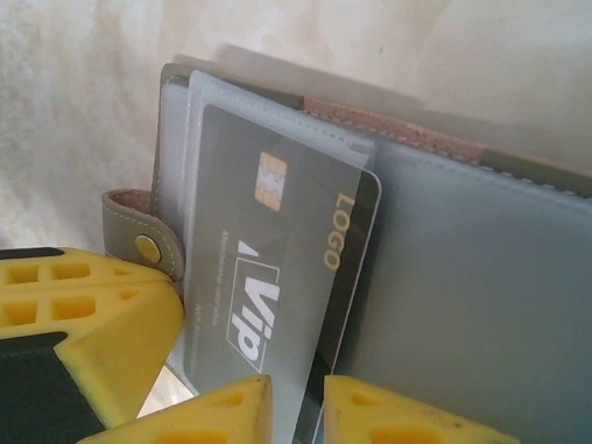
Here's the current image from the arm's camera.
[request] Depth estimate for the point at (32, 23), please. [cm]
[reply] 21.6 cm.
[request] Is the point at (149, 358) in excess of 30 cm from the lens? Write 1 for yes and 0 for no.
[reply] 0
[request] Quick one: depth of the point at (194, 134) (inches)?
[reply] 4.7 in.
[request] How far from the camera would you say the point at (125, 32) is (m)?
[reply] 0.156 m.
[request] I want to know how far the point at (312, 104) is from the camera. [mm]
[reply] 101 mm.
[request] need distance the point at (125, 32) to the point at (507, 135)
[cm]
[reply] 13.3 cm.
